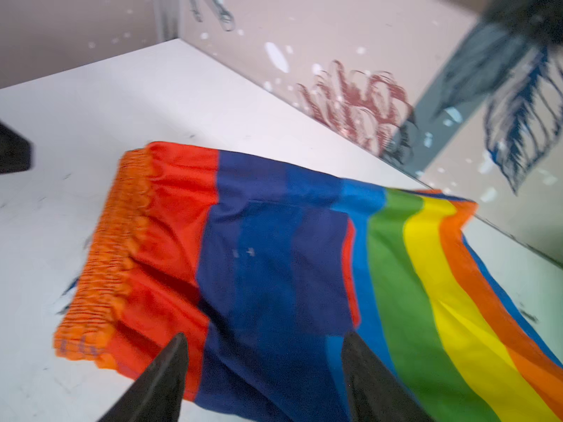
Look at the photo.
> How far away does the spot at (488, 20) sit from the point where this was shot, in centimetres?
34.4 cm, roughly.
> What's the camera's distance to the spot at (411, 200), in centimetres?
The camera is 32.1 cm from the spot at (411, 200).
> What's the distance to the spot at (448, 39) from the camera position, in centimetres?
That's 37.2 cm.
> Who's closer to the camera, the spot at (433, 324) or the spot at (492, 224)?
The spot at (433, 324) is closer.
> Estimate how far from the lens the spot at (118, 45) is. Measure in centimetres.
Looks like 47.3 cm.
